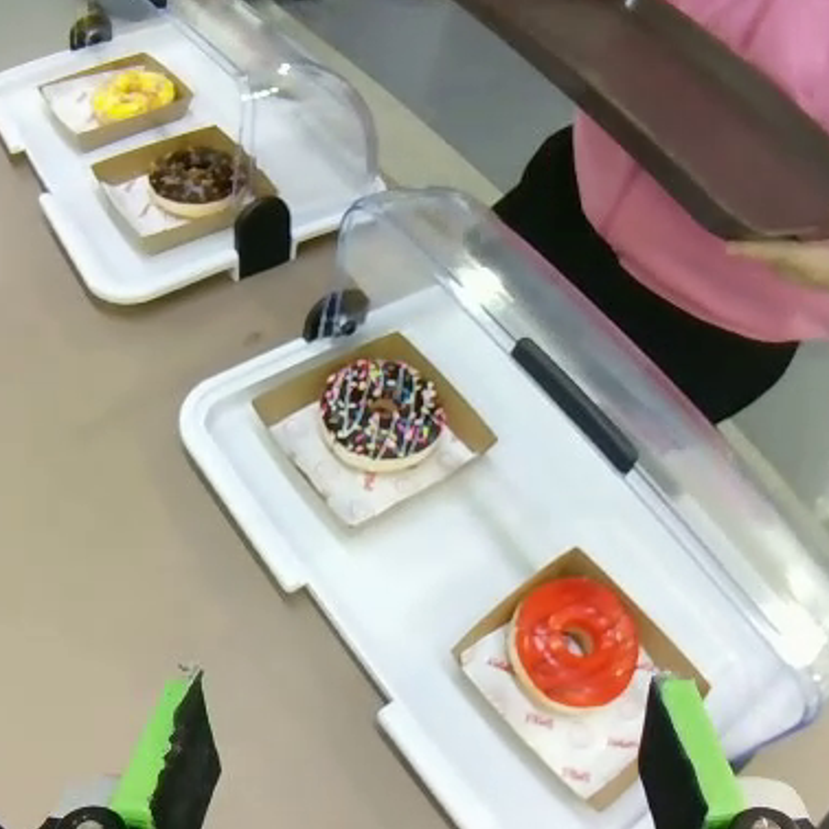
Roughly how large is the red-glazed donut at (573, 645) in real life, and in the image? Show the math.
Actual size ≈ 9.0 cm
Opposite edges: (552, 582), (594, 707)
Size in the image = √((594 − 552)² + (707 − 582)²) = 132 px
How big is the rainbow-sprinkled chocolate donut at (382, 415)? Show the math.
Actual size ≈ 9.3 cm
Opposite edges: (321, 415), (444, 415)
Size in the image = 444 − 321 = 123 px
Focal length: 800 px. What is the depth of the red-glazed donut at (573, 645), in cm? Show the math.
Depth = focal length × actual size / size in the image = 800 × 9.0 / 132 = 54.5 cm
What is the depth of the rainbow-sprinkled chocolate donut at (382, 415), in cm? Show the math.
Depth = focal length × actual size / size in the image = 800 × 9.3 / 123 = 60.5 cm
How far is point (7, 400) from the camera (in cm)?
58.1
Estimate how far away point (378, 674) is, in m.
0.501
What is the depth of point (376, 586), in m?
0.547
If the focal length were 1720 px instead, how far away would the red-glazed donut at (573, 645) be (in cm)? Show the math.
Depth = focal length × actual size / size in the image = 1720 × 9.0 / 132 = 117.3 cm
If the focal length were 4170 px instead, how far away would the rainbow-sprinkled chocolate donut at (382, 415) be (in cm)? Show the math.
Depth = focal length × actual size / size in the image = 4170 × 9.3 / 123 = 315.3 cm
